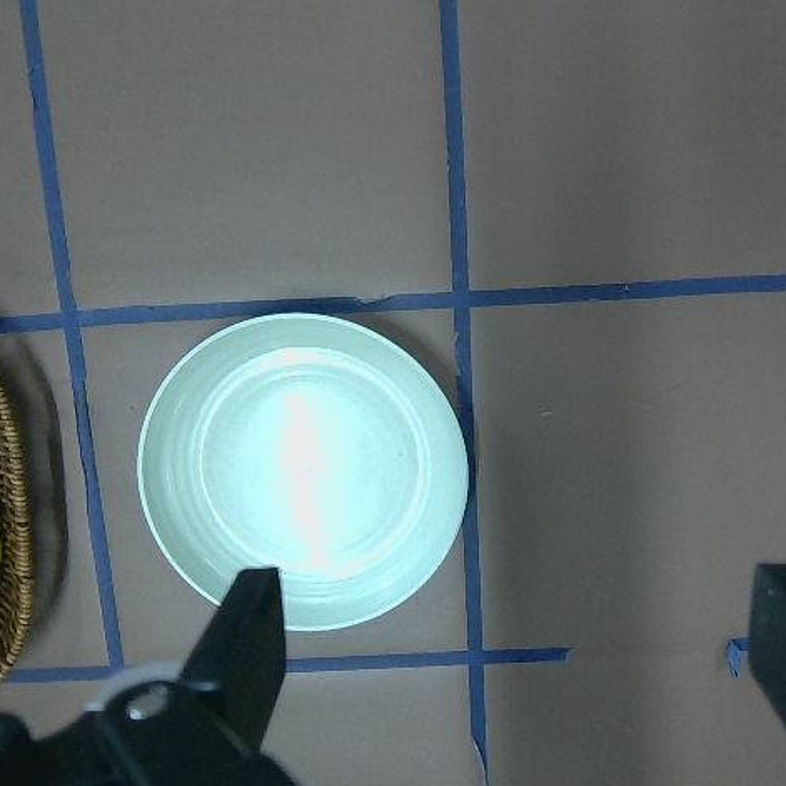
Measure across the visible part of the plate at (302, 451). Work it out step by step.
True size ≈ 19.7 cm
Edges: (148, 416), (459, 522)
Size in pixels = √((459 − 148)² + (522 − 416)²) = 329 px
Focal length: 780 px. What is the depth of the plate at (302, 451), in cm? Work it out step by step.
Depth = focal length × true size ÷ size in pixels = 780 × 19.7 ÷ 329 = 46.7 cm
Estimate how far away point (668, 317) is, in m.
0.476
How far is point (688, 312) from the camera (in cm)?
47.5
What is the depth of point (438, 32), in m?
0.445
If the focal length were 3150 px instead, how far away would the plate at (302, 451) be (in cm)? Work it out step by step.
Depth = focal length × true size ÷ size in pixels = 3150 × 19.7 ÷ 329 = 188.6 cm
